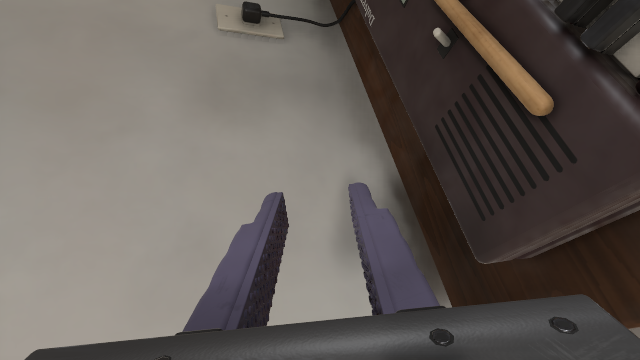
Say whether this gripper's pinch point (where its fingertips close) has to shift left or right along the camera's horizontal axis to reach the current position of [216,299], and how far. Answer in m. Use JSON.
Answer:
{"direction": "left", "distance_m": 0.032}

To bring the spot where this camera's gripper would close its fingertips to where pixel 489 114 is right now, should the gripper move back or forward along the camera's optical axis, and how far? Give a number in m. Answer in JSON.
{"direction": "forward", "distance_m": 0.021}

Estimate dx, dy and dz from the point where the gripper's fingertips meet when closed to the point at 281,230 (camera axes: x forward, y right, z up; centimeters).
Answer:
(-2.8, -2.0, -1.2)

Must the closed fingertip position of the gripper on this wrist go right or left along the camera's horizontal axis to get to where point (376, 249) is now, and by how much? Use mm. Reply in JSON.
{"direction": "right", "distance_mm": 22}

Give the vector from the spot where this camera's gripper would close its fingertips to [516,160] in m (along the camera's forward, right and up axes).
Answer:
(0.003, 0.127, 0.029)

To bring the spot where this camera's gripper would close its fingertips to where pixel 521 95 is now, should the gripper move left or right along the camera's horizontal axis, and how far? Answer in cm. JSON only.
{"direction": "right", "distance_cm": 12.1}

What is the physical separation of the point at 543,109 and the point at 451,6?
0.363 feet

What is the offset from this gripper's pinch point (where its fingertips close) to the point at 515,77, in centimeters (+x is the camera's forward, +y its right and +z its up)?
(-0.9, 11.9, 7.8)

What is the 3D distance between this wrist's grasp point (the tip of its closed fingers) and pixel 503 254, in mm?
134

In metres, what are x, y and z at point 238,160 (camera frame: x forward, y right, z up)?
(0.420, -0.104, 0.025)

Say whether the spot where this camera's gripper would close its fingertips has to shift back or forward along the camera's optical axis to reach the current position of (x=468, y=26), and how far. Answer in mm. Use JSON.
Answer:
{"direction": "forward", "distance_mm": 22}

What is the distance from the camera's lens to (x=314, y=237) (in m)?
0.393

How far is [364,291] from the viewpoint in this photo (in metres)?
0.375

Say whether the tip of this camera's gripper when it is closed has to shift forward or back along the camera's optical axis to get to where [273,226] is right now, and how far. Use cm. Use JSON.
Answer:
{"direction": "back", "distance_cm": 4.6}

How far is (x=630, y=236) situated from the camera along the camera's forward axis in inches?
8.09

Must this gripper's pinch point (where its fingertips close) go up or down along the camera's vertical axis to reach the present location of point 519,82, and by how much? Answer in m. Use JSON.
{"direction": "up", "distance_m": 0.074}

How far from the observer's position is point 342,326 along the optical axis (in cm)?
7.3

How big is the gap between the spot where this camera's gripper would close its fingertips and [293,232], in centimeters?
18.9
